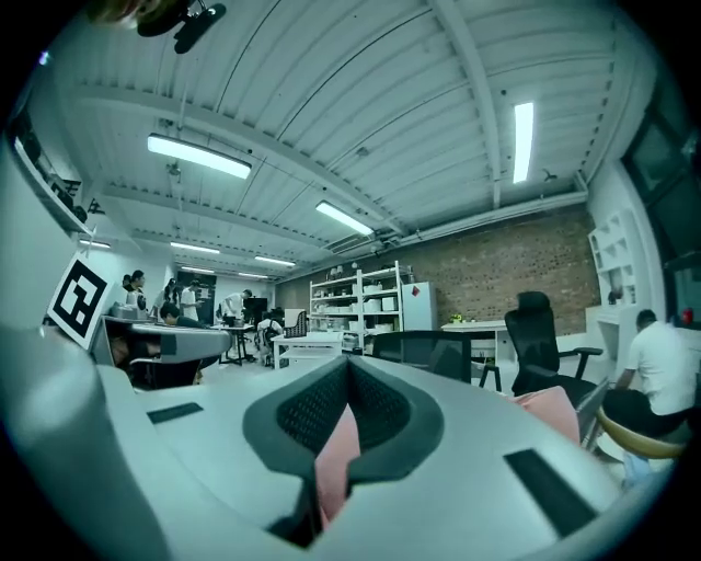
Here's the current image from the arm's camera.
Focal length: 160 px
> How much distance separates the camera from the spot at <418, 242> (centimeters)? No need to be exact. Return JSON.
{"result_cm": 342}
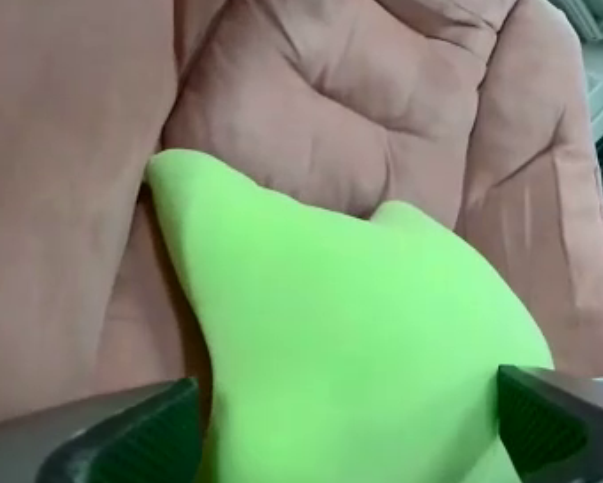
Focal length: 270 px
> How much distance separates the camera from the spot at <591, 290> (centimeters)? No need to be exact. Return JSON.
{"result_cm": 18}
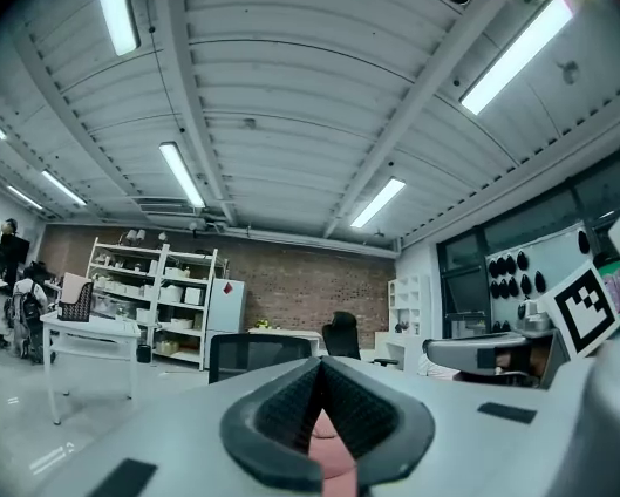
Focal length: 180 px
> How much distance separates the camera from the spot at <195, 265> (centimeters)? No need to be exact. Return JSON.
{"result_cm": 308}
